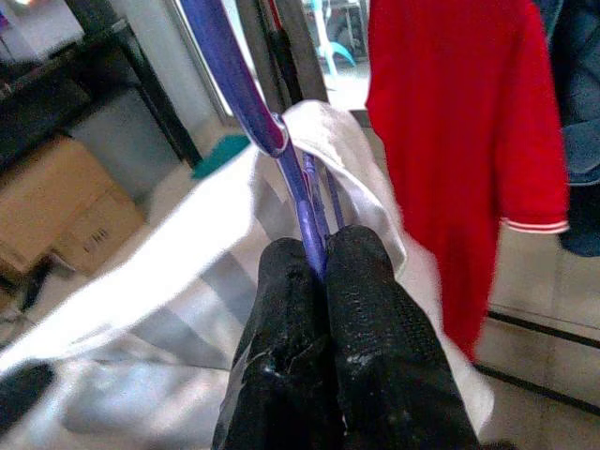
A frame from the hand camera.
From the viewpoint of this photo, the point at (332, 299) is 6.8cm away.
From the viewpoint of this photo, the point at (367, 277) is 6.9cm away.
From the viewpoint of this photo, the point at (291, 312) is 6.6cm away.
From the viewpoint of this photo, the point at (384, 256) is 8.1cm away.
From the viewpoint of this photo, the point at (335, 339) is 6.2cm away.
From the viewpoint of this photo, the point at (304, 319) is 6.5cm away.
